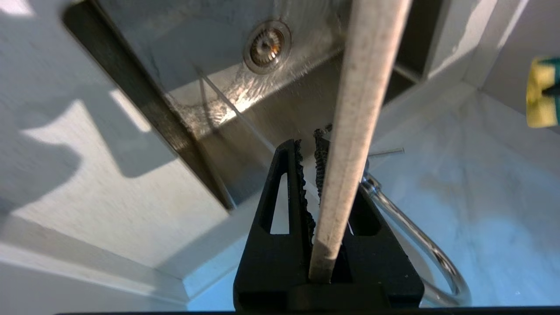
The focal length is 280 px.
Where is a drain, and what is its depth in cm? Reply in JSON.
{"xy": [269, 43], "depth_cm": 63.3}
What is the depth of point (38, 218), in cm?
31.3
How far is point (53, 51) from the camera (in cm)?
22.6
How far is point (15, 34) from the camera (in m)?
0.207
